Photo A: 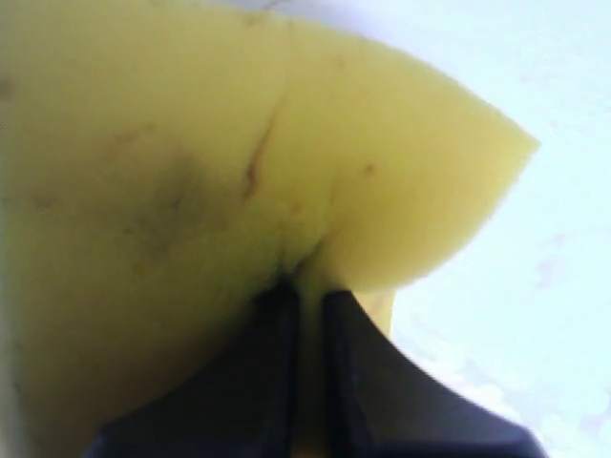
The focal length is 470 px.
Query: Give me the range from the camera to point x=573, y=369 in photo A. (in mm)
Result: 174 mm
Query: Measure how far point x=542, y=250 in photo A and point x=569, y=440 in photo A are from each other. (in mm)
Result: 72 mm
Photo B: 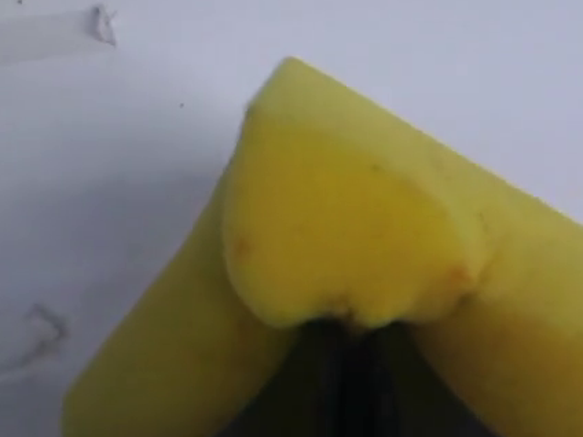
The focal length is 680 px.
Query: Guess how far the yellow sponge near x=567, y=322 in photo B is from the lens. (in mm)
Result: 123 mm
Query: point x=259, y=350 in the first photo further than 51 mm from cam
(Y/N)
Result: Y
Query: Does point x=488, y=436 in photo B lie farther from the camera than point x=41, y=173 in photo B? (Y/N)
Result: N
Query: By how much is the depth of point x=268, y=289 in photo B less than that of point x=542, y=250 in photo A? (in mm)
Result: 49 mm
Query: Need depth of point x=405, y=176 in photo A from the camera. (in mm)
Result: 141 mm
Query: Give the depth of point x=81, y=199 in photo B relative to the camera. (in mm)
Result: 204 mm
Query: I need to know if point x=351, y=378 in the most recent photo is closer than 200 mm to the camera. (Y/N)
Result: Y
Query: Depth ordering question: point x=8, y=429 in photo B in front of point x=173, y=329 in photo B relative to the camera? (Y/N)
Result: N
